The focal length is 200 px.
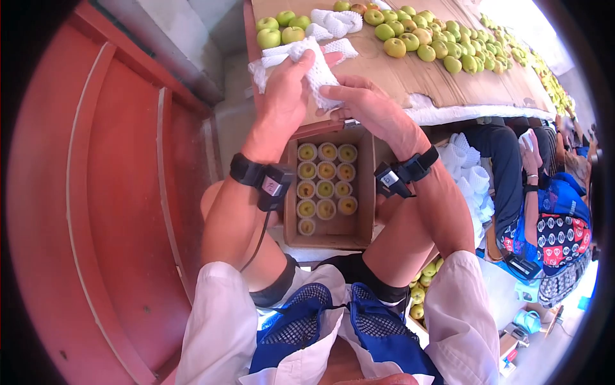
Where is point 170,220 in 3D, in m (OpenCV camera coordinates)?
(-0.372, 0.057, 0.445)

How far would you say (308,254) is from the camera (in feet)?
2.73

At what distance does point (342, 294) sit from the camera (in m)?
0.42

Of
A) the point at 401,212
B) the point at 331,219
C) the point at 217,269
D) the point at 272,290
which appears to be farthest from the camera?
the point at 331,219

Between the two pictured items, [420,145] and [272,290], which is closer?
[420,145]

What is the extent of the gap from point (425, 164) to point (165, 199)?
60.0 centimetres

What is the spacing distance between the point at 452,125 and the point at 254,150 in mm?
988

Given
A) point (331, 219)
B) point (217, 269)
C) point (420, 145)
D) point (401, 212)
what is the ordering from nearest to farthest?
1. point (420, 145)
2. point (217, 269)
3. point (401, 212)
4. point (331, 219)

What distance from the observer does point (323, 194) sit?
0.77m

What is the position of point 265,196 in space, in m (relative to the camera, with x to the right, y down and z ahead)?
(-0.054, -0.003, 0.261)

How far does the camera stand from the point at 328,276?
0.47 m

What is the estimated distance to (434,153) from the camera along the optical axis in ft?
0.78

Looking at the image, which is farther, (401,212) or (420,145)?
(401,212)

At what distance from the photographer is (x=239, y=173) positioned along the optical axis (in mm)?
257

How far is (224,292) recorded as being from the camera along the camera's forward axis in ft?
0.82

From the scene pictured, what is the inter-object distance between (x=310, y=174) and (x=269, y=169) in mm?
538

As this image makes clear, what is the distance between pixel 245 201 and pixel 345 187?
55.8cm

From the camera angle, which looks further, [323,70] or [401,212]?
[401,212]

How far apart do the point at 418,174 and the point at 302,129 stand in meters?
0.28

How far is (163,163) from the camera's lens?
45.5cm

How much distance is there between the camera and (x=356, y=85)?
0.24 metres

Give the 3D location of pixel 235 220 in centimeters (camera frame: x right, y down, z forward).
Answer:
(-10.3, 3.0, 27.4)

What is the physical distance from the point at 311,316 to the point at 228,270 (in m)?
0.16
